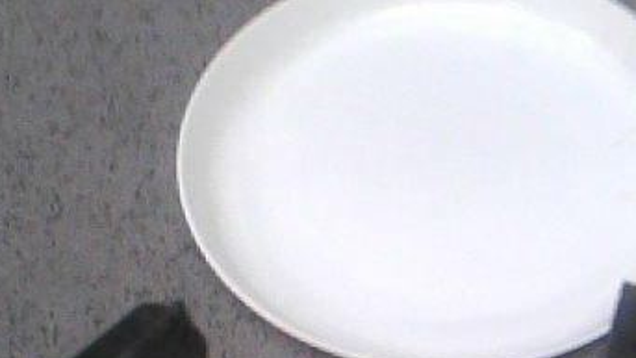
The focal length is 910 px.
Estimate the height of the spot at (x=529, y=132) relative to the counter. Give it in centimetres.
0.0
